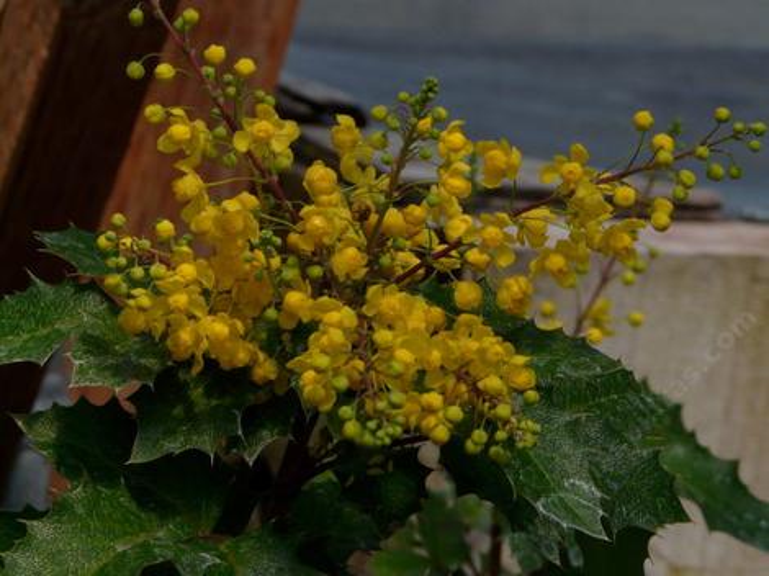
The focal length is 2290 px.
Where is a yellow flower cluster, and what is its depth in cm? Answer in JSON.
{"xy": [373, 261], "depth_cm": 33.6}
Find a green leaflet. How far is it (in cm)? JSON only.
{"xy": [584, 434], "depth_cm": 34.4}
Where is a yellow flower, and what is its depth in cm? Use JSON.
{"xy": [267, 135], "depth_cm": 33.4}
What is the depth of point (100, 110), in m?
0.46
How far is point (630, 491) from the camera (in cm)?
34.9
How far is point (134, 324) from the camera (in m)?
0.33
